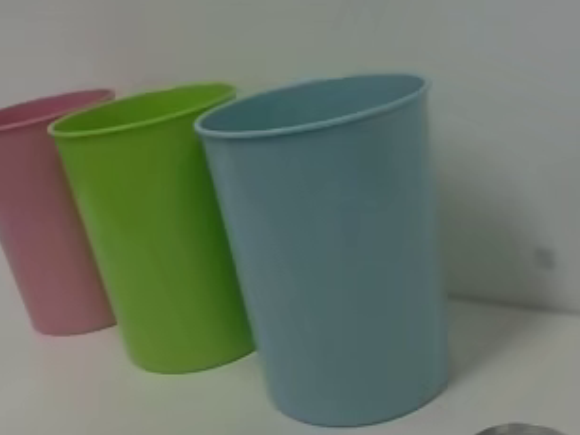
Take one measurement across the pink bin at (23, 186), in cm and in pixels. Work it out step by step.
True span ≈ 25.4 cm
Edges: (34, 101), (34, 328)
Apparent span = 328 - 101 = 227 px
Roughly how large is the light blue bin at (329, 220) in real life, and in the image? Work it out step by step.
True span ≈ 26.6 cm
Edges: (309, 81), (336, 424)
Apparent span = √((336 - 309)² + (424 - 81)²) = 344 px
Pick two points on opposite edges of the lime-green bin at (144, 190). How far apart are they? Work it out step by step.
True span ≈ 26.9 cm
Edges: (139, 95), (185, 371)
Apparent span = √((185 - 139)² + (371 - 95)²) = 280 px
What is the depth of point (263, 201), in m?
0.473
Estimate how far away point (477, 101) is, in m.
0.591
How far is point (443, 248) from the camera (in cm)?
67.0
